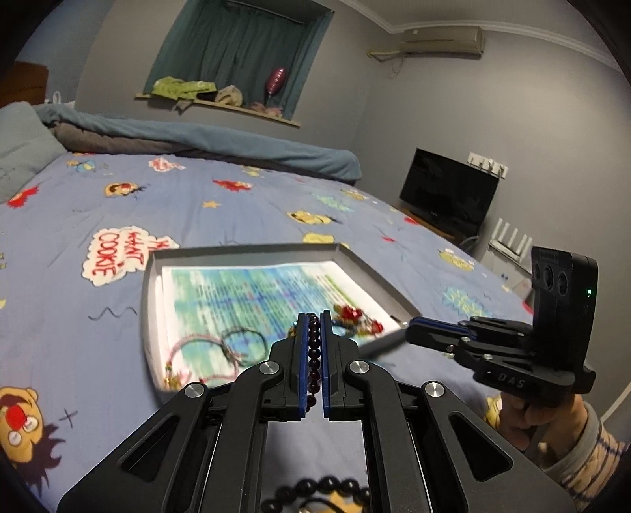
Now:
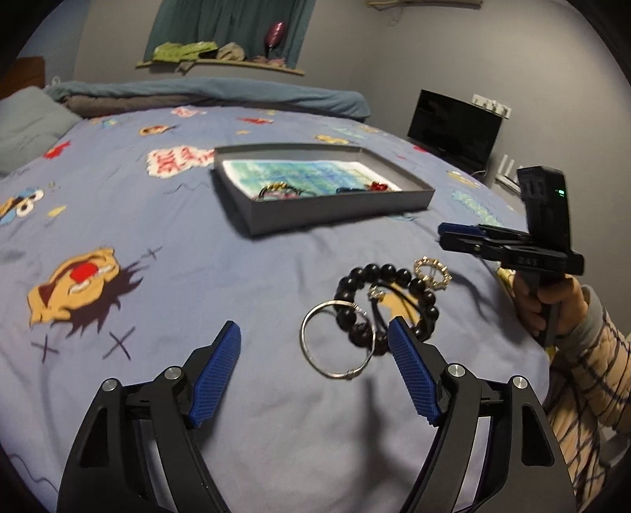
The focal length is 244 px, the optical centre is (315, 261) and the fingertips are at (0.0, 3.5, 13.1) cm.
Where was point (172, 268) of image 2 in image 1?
[85, 451]
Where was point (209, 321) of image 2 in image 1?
out of view
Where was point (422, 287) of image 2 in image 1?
[369, 499]
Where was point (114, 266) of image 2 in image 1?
[39, 424]
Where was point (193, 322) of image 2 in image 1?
out of view
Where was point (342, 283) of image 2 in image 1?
[265, 507]
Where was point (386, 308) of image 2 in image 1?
out of view
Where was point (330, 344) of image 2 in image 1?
out of view
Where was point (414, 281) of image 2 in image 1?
[361, 492]
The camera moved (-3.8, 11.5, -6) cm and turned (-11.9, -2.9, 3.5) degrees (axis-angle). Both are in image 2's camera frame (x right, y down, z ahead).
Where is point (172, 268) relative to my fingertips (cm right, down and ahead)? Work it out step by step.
Same point in image 1: (85, 451)
Lens distortion: too large to triangulate
Depth by eye ≈ 16.0 cm
Right of the camera ≈ -10.8 cm
Down from the camera ≈ 0.6 cm
Offset = (right, down, depth) - fingertips = (-10.8, 0.6, 16.0) - (0.0, 3.5, 13.1) = (-10.8, -2.9, 2.9) cm
Between the fingers? no
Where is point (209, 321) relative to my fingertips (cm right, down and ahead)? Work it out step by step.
Same point in image 1: out of view, so can't triangulate
Depth by eye ≈ 13.1 cm
Right of the camera ≈ -6.3 cm
Down from the camera ≈ 3.5 cm
Offset = (right, down, depth) - fingertips = (-6.3, 3.5, 13.1) - (0.0, 3.5, 13.1) = (-6.3, 0.0, 0.0) cm
Between the fingers? no
